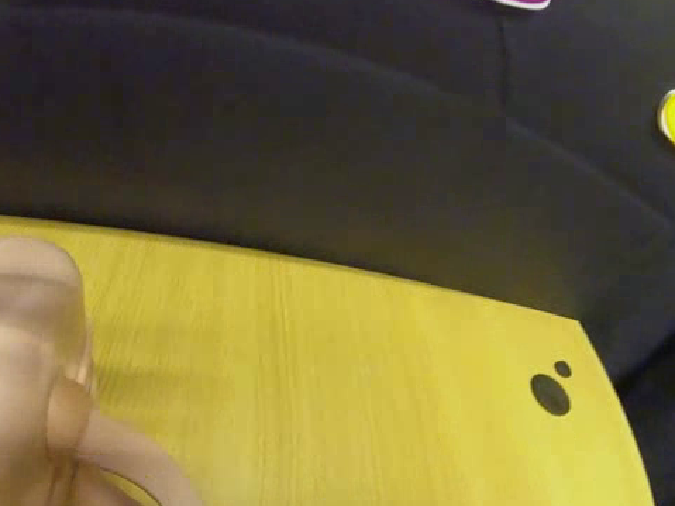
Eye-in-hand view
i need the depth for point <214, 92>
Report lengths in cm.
28.0 cm.
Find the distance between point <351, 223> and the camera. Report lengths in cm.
40.2 cm.
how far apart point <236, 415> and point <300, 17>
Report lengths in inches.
11.8 in.
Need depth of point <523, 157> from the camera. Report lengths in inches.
13.4 in.
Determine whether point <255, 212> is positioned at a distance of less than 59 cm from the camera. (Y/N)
Y.
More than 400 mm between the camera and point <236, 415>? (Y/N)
N.
